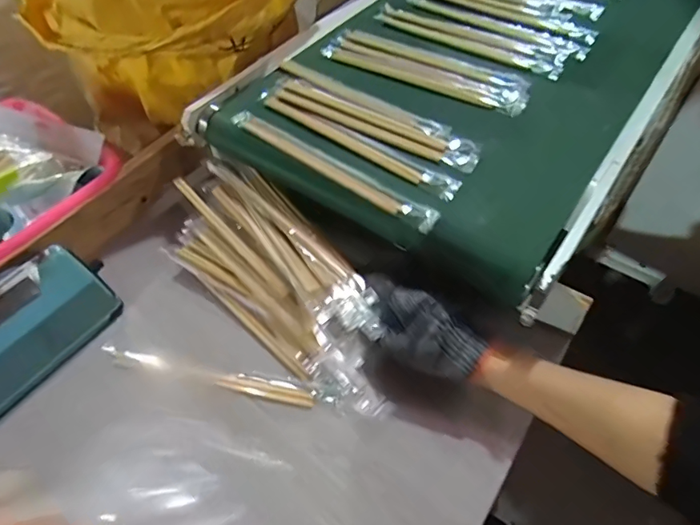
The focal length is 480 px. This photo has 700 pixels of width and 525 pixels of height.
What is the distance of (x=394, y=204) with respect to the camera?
0.443m

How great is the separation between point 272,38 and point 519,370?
53.3cm

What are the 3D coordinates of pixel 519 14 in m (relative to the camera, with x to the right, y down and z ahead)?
(0.226, -0.331, 0.643)

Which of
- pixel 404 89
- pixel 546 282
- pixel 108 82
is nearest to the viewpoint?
pixel 546 282

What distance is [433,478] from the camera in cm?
40.5

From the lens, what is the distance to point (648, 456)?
0.359 m

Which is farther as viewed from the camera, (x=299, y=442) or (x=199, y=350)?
(x=199, y=350)

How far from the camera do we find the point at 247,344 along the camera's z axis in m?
0.489

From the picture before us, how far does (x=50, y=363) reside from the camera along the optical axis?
45.7 centimetres

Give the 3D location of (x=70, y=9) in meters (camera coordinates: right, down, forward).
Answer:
(-0.317, -0.288, 0.547)

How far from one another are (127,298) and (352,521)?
1.070ft

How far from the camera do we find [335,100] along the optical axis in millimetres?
530

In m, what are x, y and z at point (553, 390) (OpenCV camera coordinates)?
(0.163, 0.103, 0.388)

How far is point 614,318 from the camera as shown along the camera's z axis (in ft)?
3.291

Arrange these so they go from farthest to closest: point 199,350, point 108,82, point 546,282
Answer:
point 108,82 → point 199,350 → point 546,282

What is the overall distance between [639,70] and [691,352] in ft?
2.066

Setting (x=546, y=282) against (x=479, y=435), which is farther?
(x=479, y=435)

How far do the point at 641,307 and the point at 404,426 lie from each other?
0.766 m

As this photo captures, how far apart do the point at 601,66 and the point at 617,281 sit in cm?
56.2

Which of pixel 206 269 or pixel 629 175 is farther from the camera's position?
pixel 206 269

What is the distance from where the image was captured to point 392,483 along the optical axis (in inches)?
15.92

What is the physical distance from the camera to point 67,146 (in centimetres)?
57.5

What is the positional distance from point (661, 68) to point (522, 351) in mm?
371
